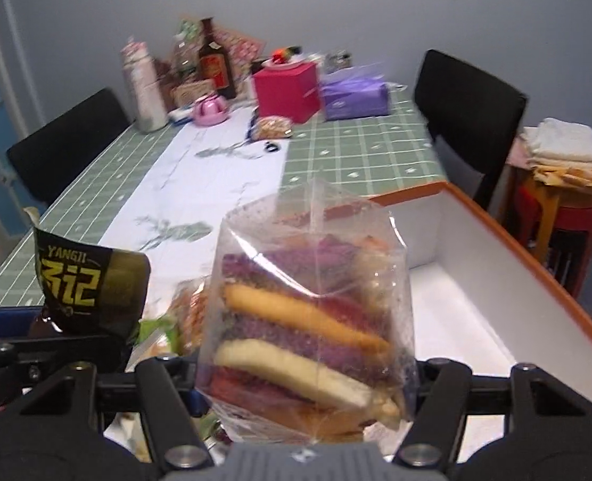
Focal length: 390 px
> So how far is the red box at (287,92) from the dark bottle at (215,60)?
The actual distance between the red box at (287,92) and the dark bottle at (215,60) is close to 35.6 centimeters.
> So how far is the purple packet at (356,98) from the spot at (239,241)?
The actual distance between the purple packet at (356,98) and the spot at (239,241) is close to 78.8 centimeters.
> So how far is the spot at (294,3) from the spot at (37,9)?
The actual distance between the spot at (294,3) and the spot at (37,9) is close to 87.3 centimeters.
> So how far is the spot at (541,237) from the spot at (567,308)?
The actual distance between the spot at (541,237) and the spot at (567,308) is close to 82.9 centimeters.
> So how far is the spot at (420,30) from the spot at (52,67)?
The actual distance between the spot at (420,30) and the spot at (52,67) is close to 119.6 centimeters.
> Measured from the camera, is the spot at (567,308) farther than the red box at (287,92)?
No
